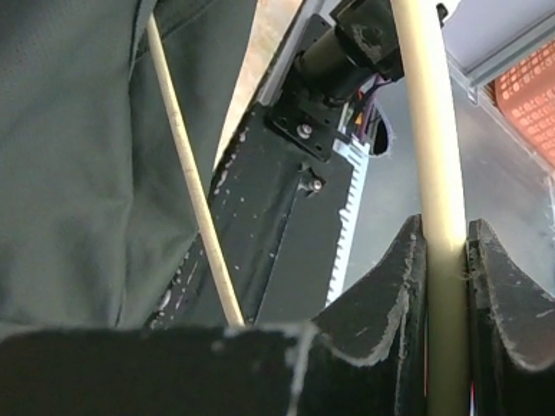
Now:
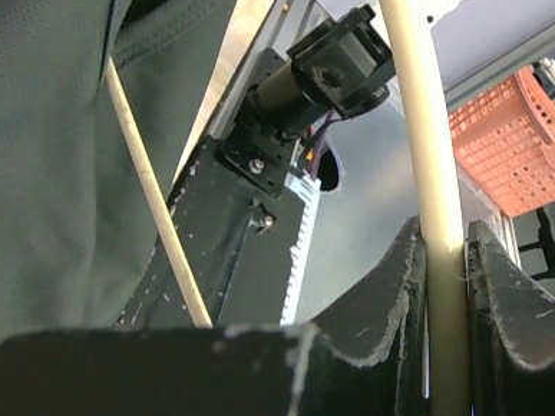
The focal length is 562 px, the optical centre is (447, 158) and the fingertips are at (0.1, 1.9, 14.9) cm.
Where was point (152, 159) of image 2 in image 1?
[192, 129]
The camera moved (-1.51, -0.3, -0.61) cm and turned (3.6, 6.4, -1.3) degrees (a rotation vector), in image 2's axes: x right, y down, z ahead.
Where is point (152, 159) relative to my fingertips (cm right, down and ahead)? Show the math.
Match in image 1: (192, 129)
Lens distortion: small
With the camera's turn undone = (192, 129) rotated by (-3.6, -6.4, 1.3) degrees = (113, 157)
Parallax in x = 113 - 152 = -39 px
Pixels from centre = 113 - 447 = -334 px
Depth = (focal length · move right - pixels from centre · move ahead) / parallax = (562 · (-1.51) - (-334) · (-0.61)) / (-39) = (-848.62 - 203.74) / (-39) = -1052.36 / (-39) = 27.0 cm
Right of the camera ≈ -14.4 cm
Down from the camera ≈ 0.1 cm
Offset = (right, down, depth) - fingertips = (-14.4, 0.1, 27.0) - (0.1, 1.9, 14.9) = (-14.5, -1.8, 12.1) cm
Between the fingers? no
